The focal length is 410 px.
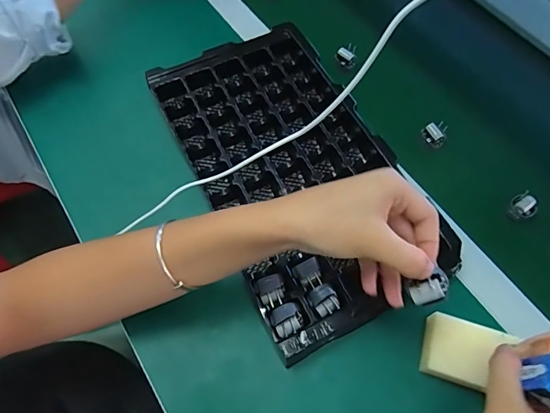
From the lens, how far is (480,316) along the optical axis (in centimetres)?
38.4

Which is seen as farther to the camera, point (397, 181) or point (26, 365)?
point (26, 365)

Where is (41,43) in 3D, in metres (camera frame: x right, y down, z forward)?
(-0.264, -0.184, 0.460)

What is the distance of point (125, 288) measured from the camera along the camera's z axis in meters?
0.320

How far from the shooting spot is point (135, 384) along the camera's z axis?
17.10 inches

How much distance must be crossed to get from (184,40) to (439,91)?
1.514 feet

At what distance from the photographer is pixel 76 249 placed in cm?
33.2

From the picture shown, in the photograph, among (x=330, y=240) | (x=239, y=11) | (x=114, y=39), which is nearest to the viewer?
(x=330, y=240)

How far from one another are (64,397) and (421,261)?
0.363 meters

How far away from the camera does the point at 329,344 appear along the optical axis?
1.224 ft

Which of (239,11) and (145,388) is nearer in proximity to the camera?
(145,388)

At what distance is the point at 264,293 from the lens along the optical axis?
37.3 cm

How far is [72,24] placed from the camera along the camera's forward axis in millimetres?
509

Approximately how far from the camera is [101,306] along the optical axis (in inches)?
12.70

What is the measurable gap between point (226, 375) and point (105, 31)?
46.0 cm

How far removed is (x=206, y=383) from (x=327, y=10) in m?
0.636

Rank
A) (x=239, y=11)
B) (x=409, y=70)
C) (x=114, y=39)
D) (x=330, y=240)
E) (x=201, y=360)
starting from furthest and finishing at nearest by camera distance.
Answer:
(x=409, y=70), (x=239, y=11), (x=114, y=39), (x=201, y=360), (x=330, y=240)

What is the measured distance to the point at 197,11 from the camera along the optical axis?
598 mm

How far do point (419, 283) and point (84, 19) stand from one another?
20.05 inches

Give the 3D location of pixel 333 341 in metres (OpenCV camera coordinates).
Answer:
(0.054, 0.124, 0.374)

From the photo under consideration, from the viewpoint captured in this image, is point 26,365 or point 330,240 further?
point 26,365

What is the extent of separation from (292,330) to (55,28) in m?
0.420

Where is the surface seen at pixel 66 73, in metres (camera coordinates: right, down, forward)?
(-0.278, -0.176, 0.541)
